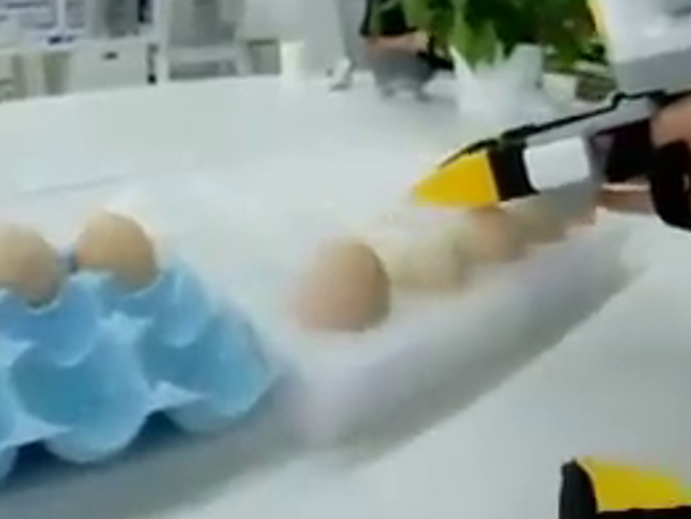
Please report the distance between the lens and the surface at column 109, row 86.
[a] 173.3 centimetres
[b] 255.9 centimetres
b
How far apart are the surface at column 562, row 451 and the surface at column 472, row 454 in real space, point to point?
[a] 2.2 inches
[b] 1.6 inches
b
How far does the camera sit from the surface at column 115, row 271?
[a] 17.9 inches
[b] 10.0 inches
b
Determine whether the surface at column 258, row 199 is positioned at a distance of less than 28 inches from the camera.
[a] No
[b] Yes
b
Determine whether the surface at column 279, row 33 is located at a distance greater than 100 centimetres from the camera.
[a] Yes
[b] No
a
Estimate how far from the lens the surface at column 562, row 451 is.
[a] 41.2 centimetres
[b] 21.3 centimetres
b
